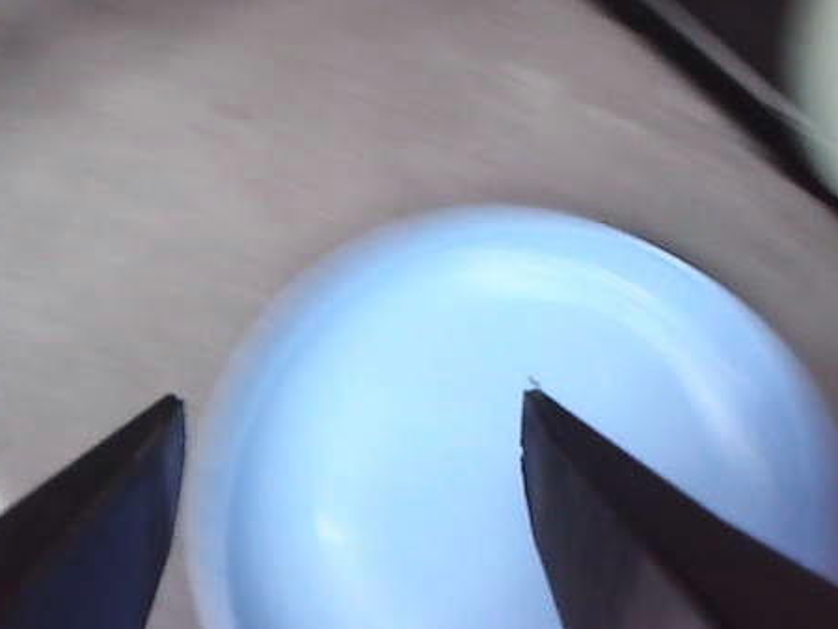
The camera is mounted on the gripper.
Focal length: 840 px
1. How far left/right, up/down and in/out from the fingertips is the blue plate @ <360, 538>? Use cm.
Head 0.3 cm right, 13.2 cm down and 12.3 cm forward.
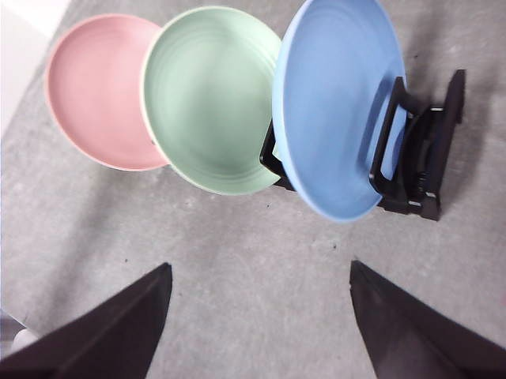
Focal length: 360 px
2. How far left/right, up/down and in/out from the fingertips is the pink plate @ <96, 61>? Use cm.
Head 21.3 cm left, 5.8 cm up and 39.1 cm forward.
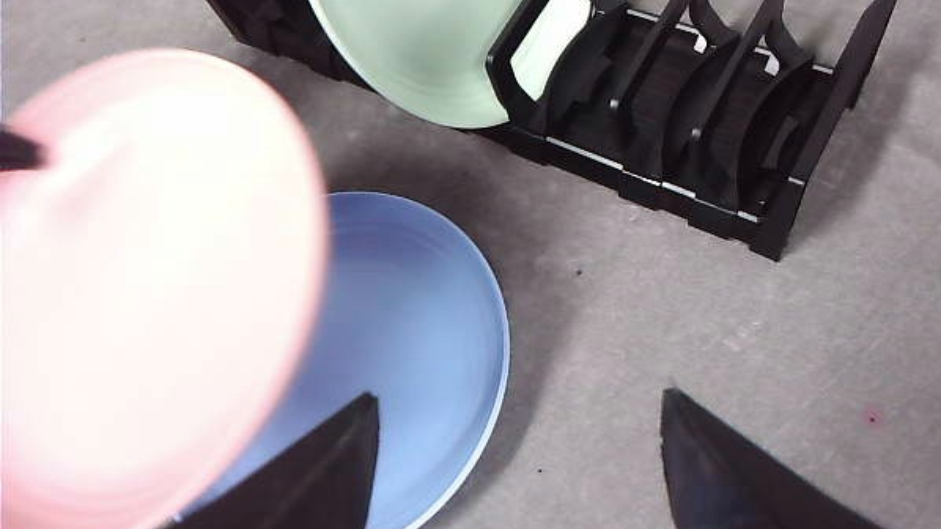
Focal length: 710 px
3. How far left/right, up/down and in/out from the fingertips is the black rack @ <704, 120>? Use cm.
Head 8.7 cm right, 0.7 cm up and 22.4 cm forward.
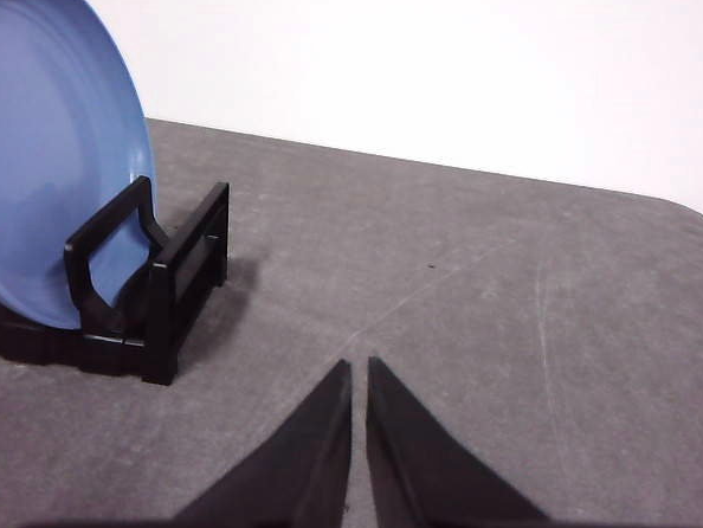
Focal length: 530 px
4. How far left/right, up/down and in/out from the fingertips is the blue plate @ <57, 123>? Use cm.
Head 18.4 cm left, 2.5 cm up and 23.0 cm forward.
